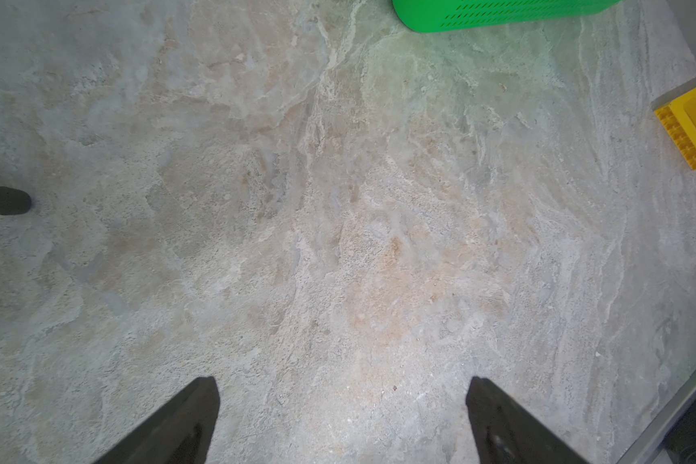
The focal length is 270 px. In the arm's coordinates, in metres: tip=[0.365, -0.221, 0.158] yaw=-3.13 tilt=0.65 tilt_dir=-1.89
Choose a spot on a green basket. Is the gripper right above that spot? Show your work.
Green basket: at (436, 5)
Going straight down, the gripper lands at: (306, 315)
Gap right in the picture ≈ 0.115 m
Gap up in the picture ≈ 0.270 m
Picture right, in the arm's axes = (cos(yaw), sin(yaw)) = (cos(-3.13), sin(-3.13)) = (-1.000, -0.012)
Picture up, in the arm's axes = (-sin(yaw), cos(yaw)) = (0.012, -1.000)
Move = gap right × picture right + gap up × picture up = 0.115 × (-1.000, -0.012) + 0.270 × (0.012, -1.000) = (-0.112, -0.271) m
Target = tip + move = (0.365, -0.221) + (-0.112, -0.271) = (0.253, -0.492) m
Length of the move = √((-0.112)² + (-0.271)²) = 0.293 m
Lined up (within 0.02 m)? 0.293 ≥ 0.02, so no
